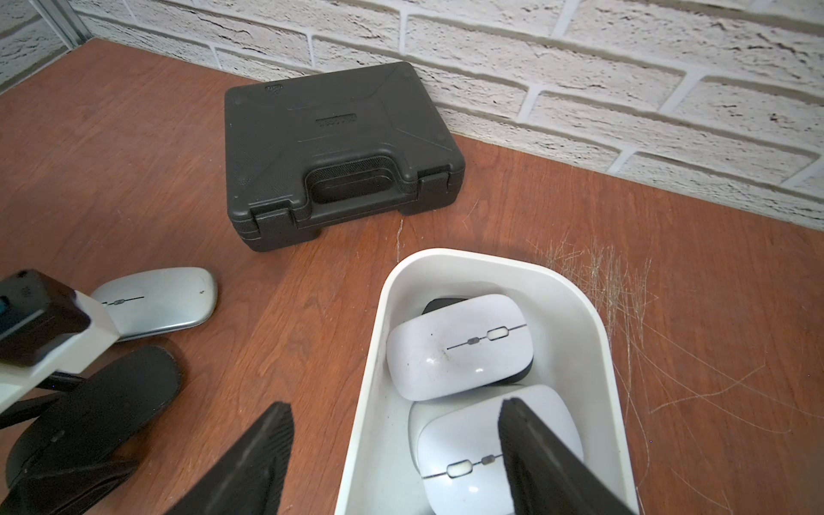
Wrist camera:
The distance separating the mouse at (465,346) from the fingertips is 12.6 centimeters.
Projected onto the approach axis, the distance from the fingertips to the storage box at (382,483) comes to 5.5 centimeters.
In my own camera frame, to point at the storage box at (382,483) I have to go down.
The lateral move that lines the hand up with the storage box at (382,483) is 1.2 centimeters to the left.
